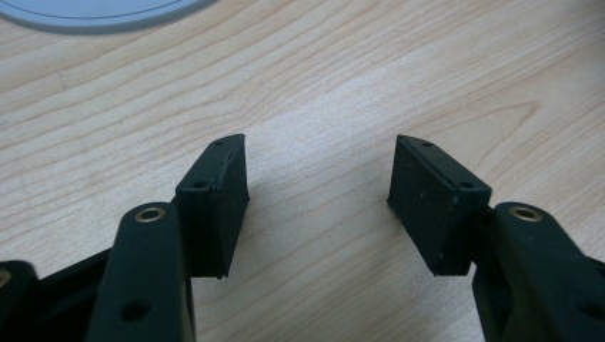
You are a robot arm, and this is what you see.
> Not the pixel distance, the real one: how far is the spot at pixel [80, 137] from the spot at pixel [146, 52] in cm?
Around 4.7 centimetres.
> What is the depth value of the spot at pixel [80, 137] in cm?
Around 11.6 centimetres.
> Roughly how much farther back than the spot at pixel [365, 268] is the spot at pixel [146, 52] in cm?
Around 3.9 centimetres.
